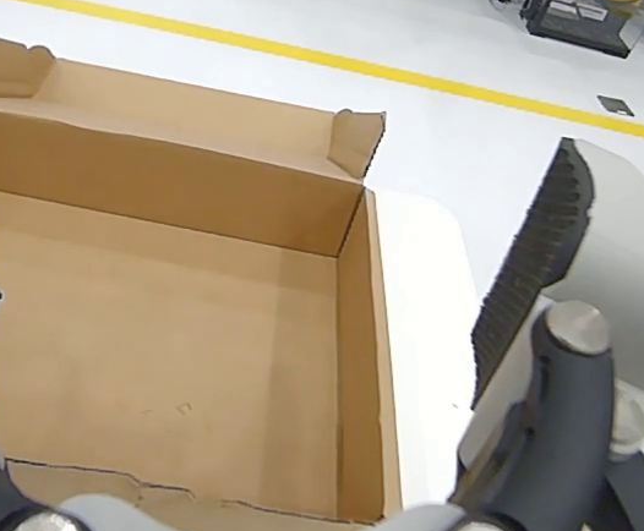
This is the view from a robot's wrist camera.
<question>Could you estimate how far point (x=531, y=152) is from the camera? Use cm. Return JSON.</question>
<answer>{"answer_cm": 185}</answer>
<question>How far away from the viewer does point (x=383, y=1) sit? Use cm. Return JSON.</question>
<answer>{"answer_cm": 228}</answer>
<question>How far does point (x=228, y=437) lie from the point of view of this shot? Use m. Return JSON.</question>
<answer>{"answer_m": 0.33}</answer>
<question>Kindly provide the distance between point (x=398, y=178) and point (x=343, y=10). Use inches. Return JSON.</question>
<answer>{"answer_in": 37}</answer>
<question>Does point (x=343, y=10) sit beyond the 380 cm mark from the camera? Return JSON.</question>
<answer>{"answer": false}</answer>
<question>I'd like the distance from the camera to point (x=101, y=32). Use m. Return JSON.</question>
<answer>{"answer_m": 1.73}</answer>
